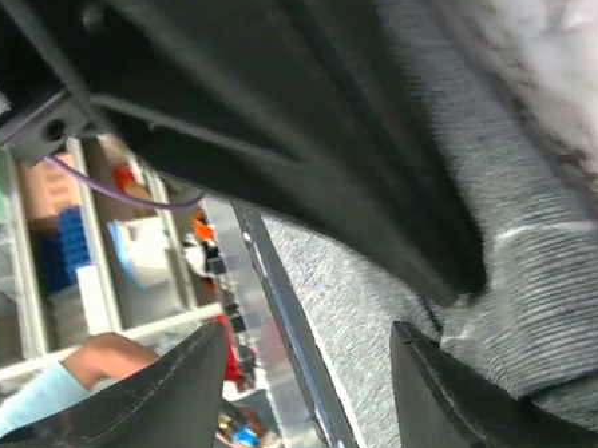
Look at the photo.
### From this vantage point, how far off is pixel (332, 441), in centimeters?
38

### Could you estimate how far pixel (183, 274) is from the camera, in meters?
2.29

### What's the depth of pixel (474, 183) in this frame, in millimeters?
85

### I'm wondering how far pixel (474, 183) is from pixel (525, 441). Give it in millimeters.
41

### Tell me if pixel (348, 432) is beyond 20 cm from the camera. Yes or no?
Yes

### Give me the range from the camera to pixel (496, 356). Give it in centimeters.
9

